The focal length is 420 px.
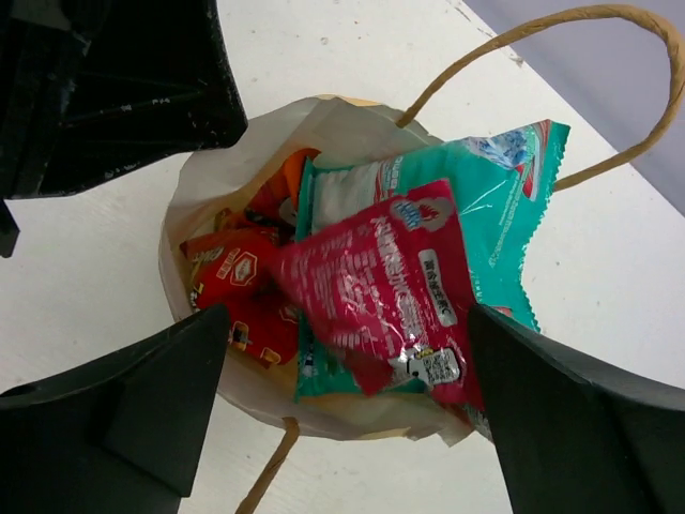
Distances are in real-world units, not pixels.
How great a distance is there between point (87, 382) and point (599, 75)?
0.58 meters

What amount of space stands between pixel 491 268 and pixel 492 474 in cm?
34.4

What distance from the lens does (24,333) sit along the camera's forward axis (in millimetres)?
288

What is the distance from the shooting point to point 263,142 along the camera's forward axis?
0.18 meters

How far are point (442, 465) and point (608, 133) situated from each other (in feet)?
1.49

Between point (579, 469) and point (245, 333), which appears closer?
point (579, 469)

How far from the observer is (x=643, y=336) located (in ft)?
1.68

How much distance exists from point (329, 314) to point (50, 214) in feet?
0.82

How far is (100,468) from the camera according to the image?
0.243 ft

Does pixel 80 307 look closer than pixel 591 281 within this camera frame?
Yes

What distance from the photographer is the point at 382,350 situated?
0.16m

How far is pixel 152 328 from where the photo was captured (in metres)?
0.32

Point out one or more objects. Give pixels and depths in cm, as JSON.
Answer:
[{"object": "small pink-red snack", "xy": [375, 289], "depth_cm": 16.4}, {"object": "teal-white snack", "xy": [492, 205], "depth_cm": 15.2}, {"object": "red-orange snack", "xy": [230, 277], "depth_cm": 21.7}]

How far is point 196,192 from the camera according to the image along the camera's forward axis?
178 millimetres

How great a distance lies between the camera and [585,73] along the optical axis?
49.3 cm

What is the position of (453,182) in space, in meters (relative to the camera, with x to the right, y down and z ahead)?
(0.038, -0.030, 0.157)

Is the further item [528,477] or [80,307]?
[80,307]

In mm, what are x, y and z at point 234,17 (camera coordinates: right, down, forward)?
(-102, -216, 366)
